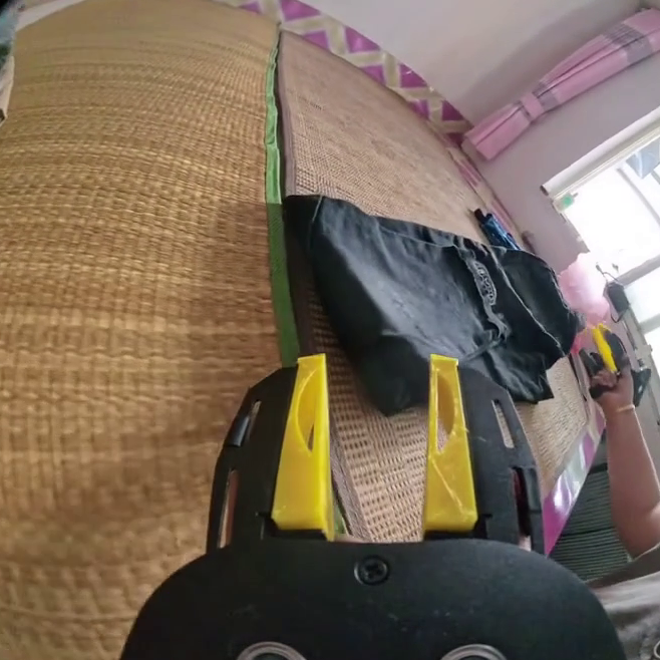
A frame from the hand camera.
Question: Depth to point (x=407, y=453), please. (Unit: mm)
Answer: 321 mm

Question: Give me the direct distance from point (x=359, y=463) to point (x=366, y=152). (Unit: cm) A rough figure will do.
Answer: 81 cm

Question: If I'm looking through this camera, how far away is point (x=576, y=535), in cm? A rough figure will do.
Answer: 127 cm

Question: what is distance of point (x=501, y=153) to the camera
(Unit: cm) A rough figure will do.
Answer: 222 cm

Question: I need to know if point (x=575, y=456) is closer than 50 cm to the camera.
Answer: No

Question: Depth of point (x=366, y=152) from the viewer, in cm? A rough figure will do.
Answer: 75 cm

